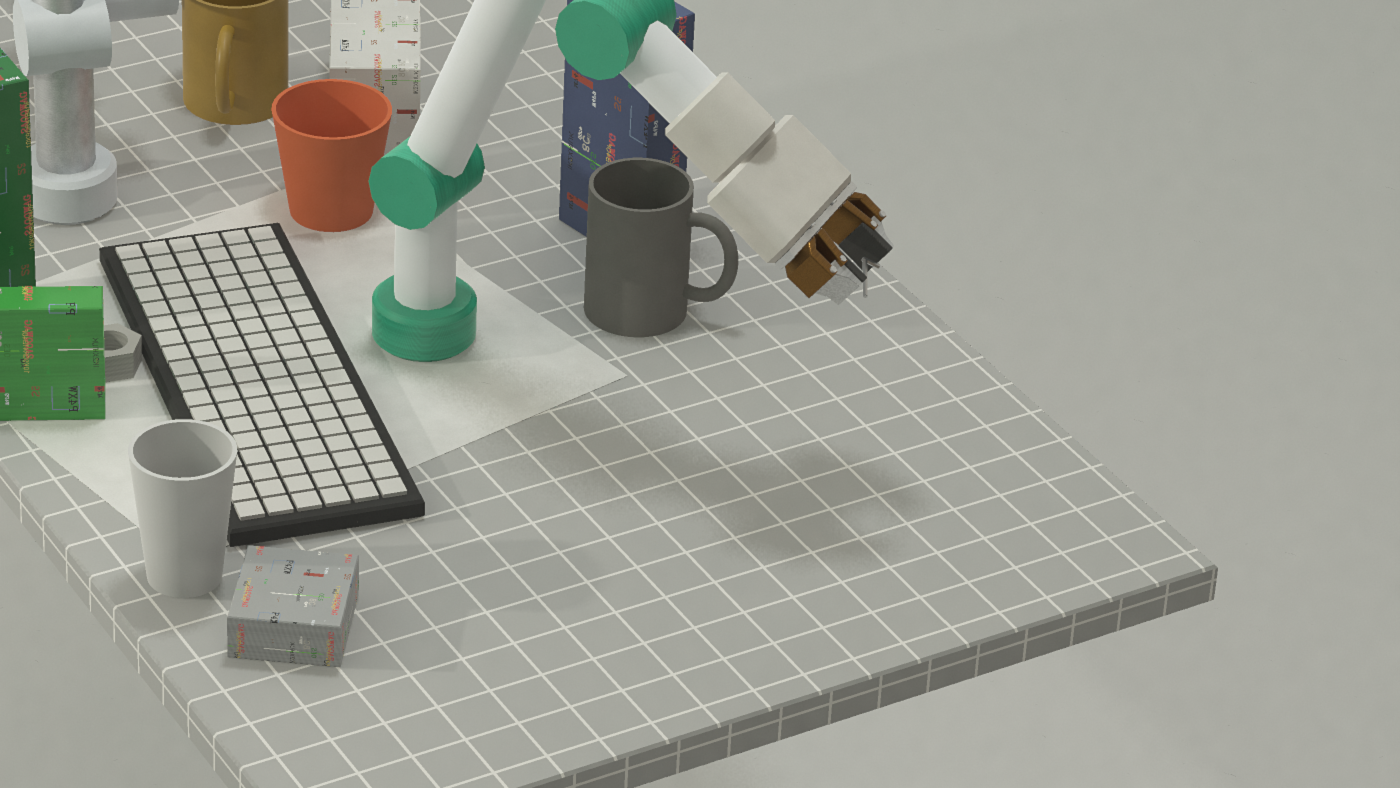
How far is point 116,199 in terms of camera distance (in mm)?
3342

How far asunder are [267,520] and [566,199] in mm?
441

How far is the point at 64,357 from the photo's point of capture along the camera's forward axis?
10.124 feet

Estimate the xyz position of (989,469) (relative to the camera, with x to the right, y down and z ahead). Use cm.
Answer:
(19.3, 5.0, 311.9)

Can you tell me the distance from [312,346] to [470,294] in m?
0.116

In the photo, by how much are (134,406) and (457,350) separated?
22.5 cm

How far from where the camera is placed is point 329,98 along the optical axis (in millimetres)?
3344

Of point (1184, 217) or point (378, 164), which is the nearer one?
point (378, 164)

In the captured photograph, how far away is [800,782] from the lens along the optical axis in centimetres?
395.1

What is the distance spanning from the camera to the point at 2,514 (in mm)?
4219

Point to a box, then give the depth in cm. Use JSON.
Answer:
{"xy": [293, 606], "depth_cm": 290.0}

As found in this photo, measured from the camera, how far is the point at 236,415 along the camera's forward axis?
122.00 inches

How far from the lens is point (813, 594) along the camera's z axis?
2.991 meters

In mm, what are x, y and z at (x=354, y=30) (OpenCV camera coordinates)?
(-252, -265, 3419)

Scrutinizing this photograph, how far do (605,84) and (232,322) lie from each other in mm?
310

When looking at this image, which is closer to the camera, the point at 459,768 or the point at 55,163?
the point at 459,768

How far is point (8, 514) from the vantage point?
4.219m

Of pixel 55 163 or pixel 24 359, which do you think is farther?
pixel 55 163
